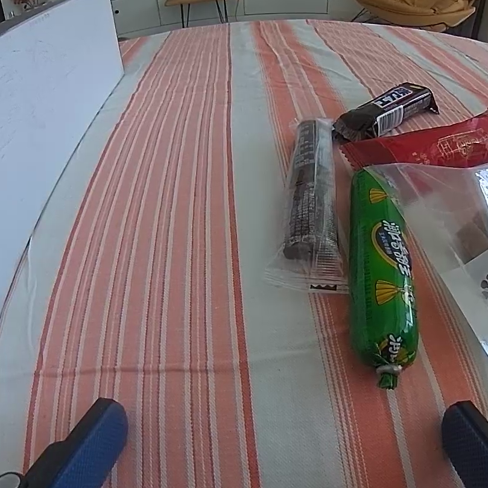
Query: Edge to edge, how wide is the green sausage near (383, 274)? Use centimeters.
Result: ~2.2 centimeters.
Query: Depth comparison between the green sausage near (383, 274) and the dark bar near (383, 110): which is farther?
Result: The dark bar.
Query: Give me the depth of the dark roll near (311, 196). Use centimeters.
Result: ~15.1 centimeters.
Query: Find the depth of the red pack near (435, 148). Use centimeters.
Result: ~17.0 centimeters.
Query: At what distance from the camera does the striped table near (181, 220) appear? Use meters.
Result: ~0.162 meters.
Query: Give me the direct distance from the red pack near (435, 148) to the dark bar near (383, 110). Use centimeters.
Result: ~4.8 centimeters.
